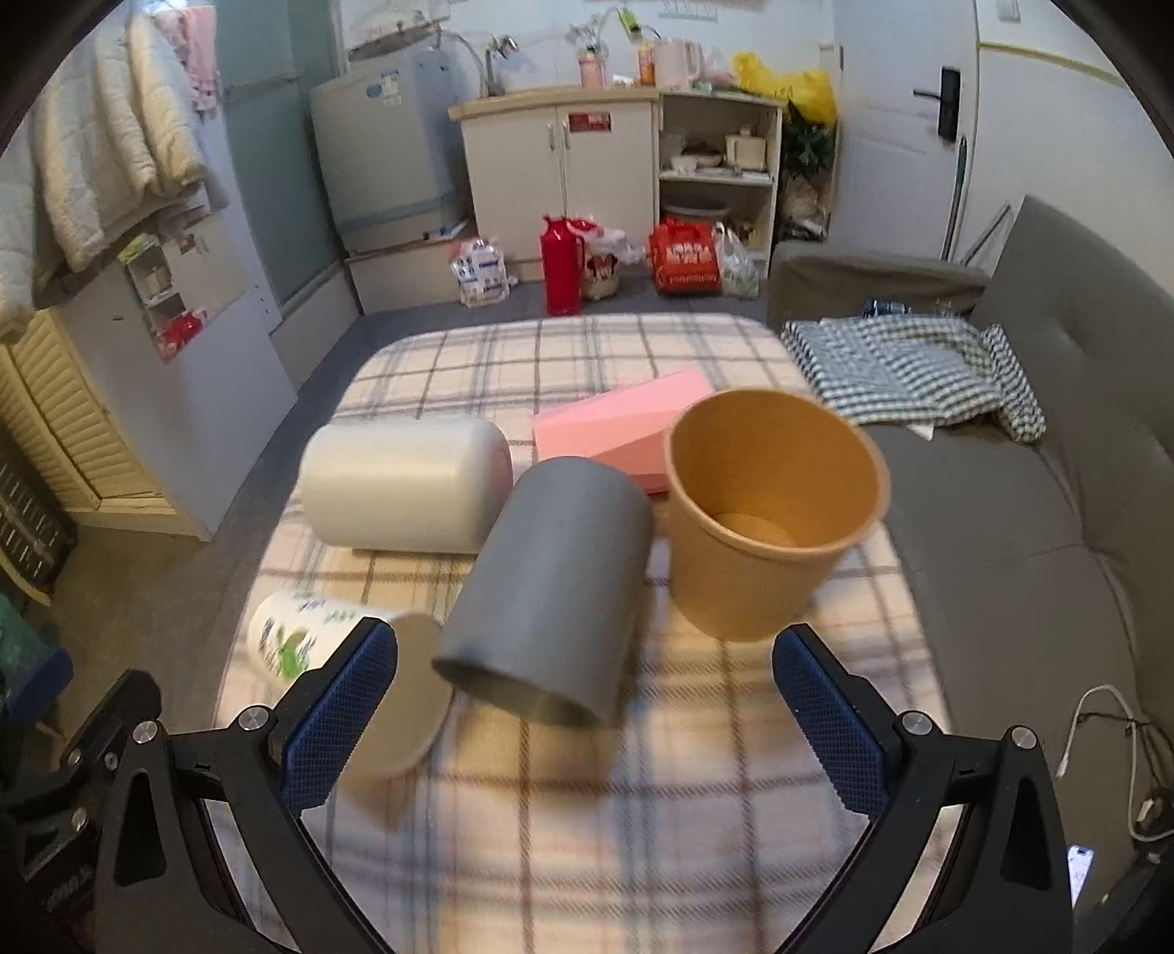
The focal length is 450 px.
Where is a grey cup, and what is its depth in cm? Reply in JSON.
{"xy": [536, 637], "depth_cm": 14.1}
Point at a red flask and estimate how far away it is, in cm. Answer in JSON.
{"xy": [564, 249], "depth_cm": 132.3}
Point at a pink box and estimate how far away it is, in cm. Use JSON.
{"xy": [617, 428], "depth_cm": 22.6}
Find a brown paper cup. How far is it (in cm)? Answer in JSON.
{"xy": [776, 485], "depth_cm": 21.0}
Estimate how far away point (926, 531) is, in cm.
46.4
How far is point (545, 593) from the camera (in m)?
0.152
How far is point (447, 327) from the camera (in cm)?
152.8
